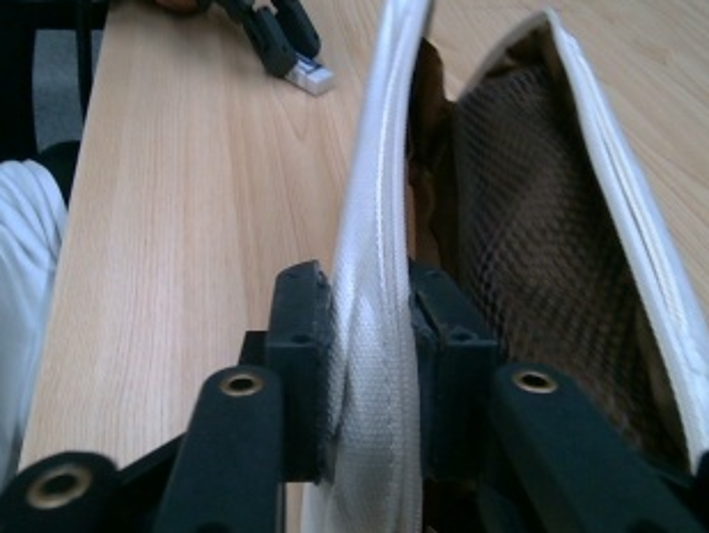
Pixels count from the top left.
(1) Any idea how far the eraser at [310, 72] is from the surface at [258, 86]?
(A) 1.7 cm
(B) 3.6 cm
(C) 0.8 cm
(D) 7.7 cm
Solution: (B)
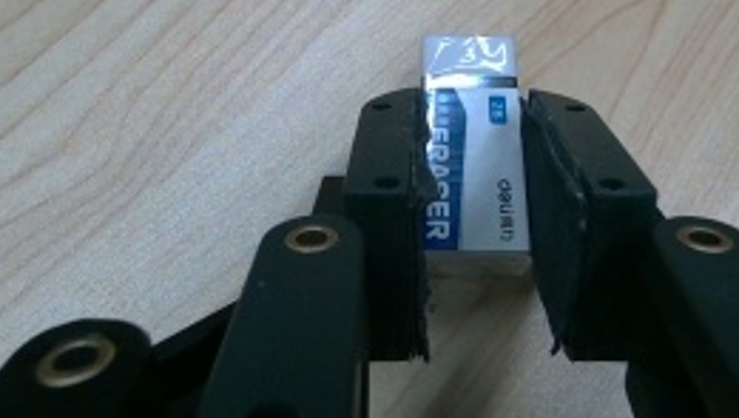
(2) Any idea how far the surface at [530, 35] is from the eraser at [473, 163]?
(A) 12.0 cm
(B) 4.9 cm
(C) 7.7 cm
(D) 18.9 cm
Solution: (B)
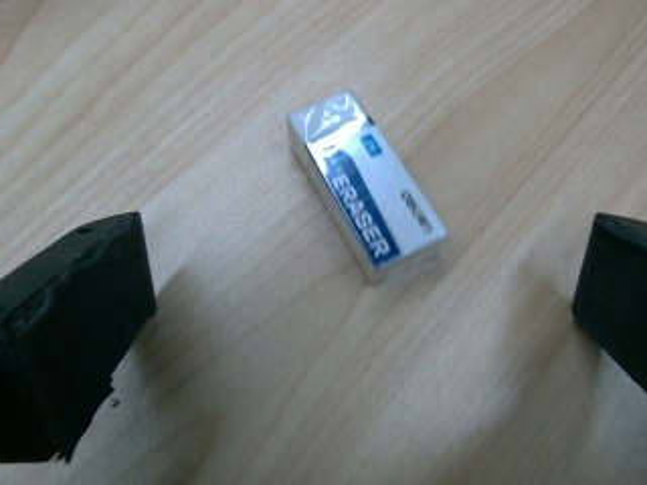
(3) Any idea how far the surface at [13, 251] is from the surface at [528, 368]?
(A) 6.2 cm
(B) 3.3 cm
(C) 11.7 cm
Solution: (C)
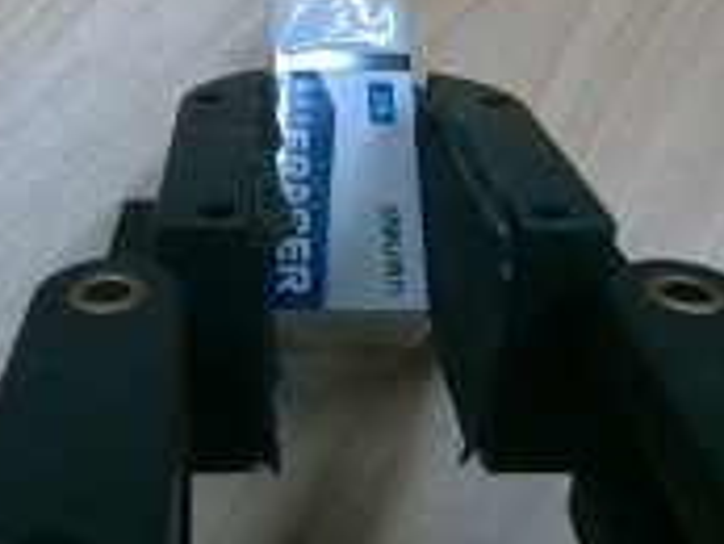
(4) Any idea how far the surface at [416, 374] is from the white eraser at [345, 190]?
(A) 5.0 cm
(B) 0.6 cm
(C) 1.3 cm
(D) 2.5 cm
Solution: (D)
